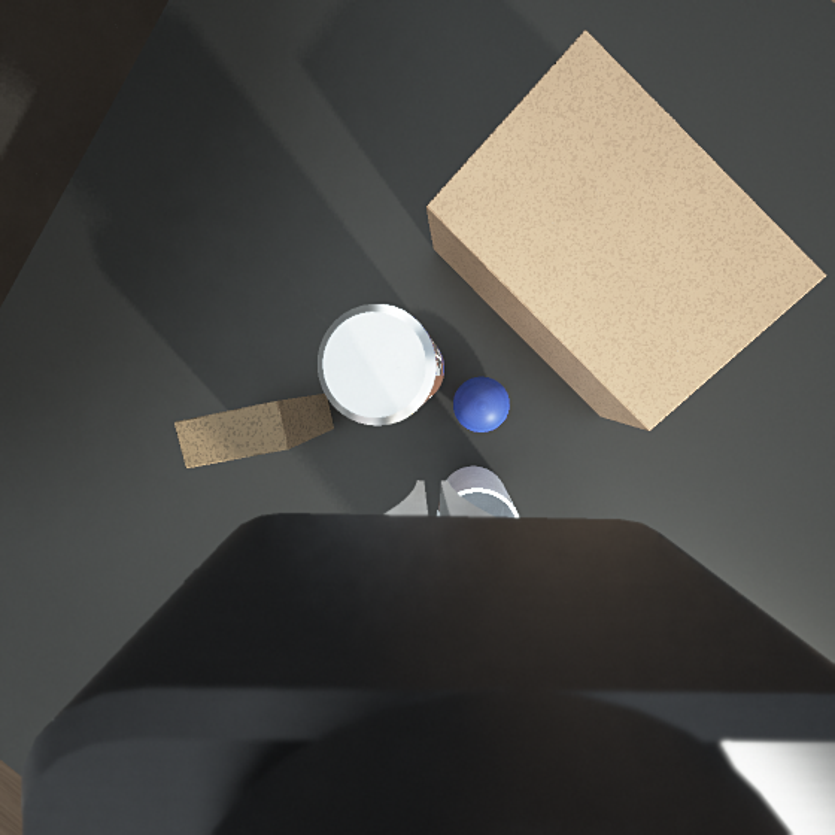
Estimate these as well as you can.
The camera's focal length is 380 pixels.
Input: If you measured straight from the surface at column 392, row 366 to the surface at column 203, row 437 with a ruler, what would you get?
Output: 13.7 cm.
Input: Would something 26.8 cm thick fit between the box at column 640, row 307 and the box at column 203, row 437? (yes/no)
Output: No.
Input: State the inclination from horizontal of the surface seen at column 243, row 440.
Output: 0°.
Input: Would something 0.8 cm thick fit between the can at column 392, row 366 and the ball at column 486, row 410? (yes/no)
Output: Yes.
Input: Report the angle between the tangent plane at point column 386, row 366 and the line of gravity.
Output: 90°.
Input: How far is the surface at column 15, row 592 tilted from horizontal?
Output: 0°.
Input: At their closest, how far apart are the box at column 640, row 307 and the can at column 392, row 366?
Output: 4.8 cm.
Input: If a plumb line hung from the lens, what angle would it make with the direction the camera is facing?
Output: 9°.
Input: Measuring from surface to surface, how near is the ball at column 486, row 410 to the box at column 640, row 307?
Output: 3.6 cm.
